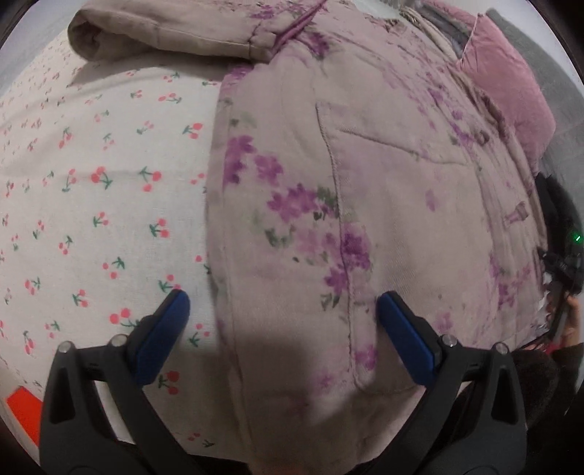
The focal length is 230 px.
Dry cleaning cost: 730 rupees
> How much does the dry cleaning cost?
The dry cleaning costs 730 rupees.
> What depth would a depth sensor at the camera report for the cherry-print bedsheet near column 90, row 182?
It's 8.9 centimetres away.
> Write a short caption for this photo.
A floral garment lies spread out on a patterned bedsheet, seen from a robot gripper.
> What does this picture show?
A pale garment with purple flowers is laid out on a light sheet with a small red and green print, with dark gripper parts at the bottom edge.
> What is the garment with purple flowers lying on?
A light printed bedsheet
